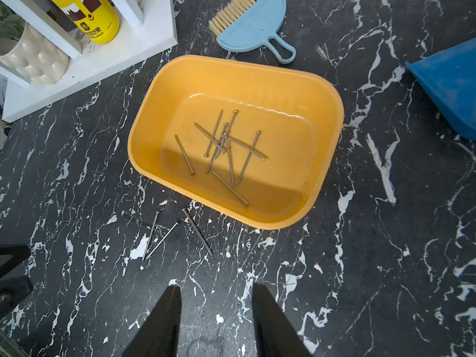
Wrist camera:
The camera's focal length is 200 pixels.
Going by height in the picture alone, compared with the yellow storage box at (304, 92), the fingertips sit lower.
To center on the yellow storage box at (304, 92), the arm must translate right.
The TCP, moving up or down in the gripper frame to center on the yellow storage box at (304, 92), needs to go 69 mm up.
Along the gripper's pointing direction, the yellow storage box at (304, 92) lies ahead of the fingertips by 190 mm.
